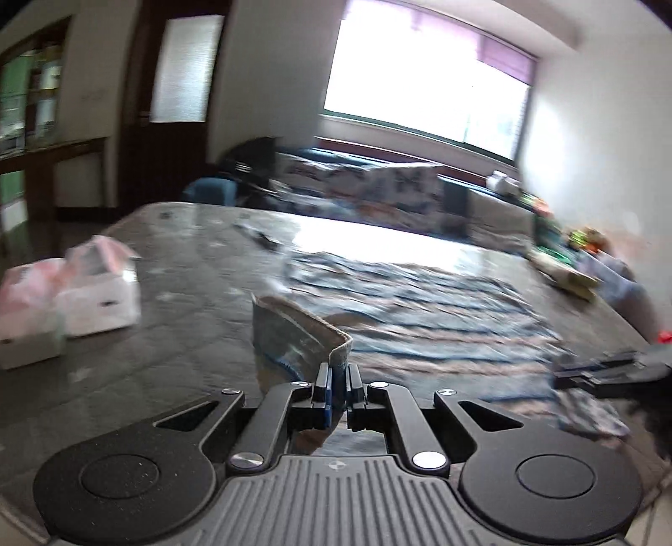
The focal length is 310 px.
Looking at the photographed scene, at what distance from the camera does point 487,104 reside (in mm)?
2422

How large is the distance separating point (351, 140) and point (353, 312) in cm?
250.3

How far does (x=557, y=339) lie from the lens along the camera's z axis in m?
0.393

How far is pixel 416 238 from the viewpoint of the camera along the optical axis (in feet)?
2.270

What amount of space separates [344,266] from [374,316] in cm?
12.9

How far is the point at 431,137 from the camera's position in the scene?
254.6 centimetres

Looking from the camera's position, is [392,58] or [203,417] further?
[392,58]

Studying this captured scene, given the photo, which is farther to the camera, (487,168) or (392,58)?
(487,168)

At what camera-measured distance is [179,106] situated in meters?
1.988

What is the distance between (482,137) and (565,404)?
311.5 centimetres

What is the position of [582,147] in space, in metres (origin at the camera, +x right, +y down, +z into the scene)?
(1.993, -1.210, 1.753)

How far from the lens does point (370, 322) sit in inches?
14.02

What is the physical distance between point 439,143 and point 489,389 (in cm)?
278.8

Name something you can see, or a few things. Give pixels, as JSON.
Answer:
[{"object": "lifted sleeve", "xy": [293, 332]}]

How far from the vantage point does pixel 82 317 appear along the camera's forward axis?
230 mm

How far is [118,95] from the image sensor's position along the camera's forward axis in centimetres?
158.1

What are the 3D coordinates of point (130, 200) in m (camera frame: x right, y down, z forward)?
(-1.732, -0.782, 2.081)

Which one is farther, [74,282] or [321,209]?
[321,209]
